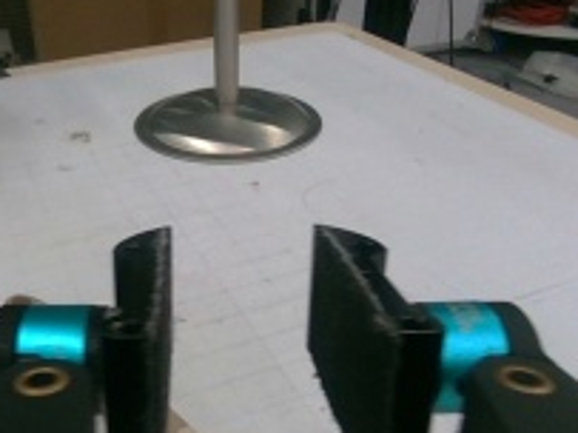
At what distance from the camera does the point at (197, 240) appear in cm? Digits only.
35.1
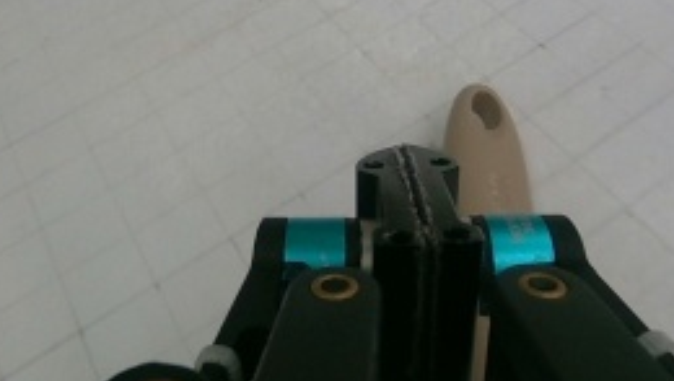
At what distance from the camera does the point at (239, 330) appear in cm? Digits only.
7.4
